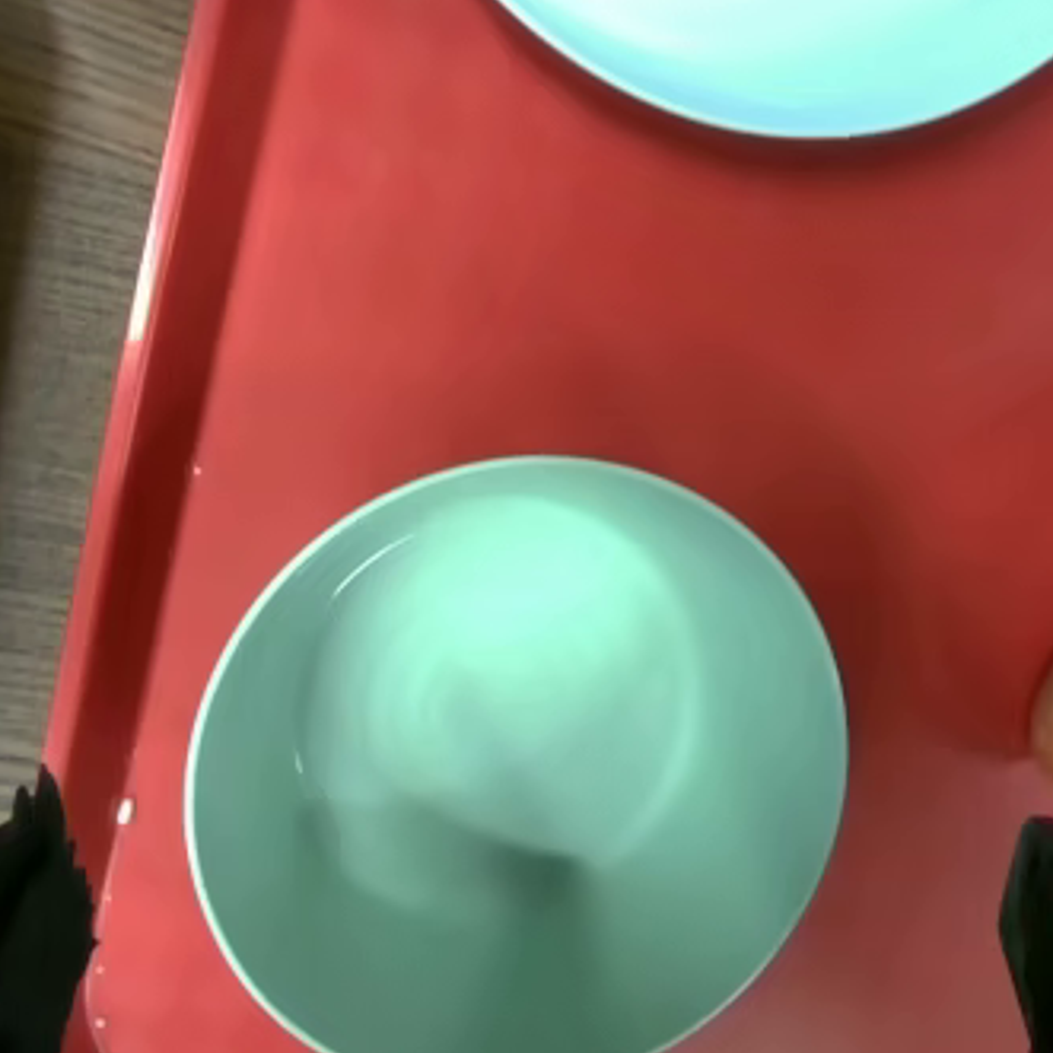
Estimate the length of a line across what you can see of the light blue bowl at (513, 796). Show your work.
Real size ≈ 11.8 cm
Opposite edges: (189, 768), (844, 768)
Apparent size = 844 − 189 = 655 px
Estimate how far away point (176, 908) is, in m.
0.221
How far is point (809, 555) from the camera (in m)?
0.239
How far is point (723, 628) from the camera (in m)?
0.218
